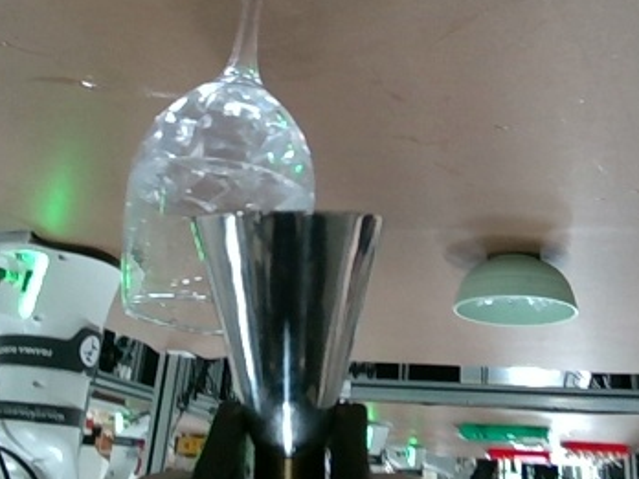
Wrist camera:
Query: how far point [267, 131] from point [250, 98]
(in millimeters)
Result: 15 mm
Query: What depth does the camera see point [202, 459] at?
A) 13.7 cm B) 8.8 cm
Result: A)
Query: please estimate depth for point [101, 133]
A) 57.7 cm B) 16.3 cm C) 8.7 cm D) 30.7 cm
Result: A)
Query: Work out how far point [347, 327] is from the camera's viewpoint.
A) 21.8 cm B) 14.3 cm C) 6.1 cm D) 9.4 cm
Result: B)
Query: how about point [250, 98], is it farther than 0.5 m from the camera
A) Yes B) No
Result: B)
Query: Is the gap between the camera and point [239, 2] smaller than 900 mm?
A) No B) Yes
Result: B)
